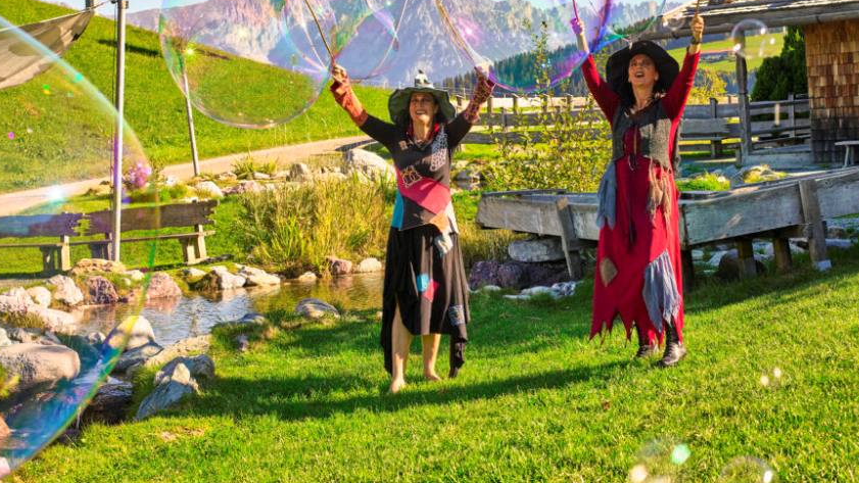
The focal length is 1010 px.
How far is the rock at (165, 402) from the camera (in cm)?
634.0
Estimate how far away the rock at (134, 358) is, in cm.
775.4
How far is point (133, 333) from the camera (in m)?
8.234
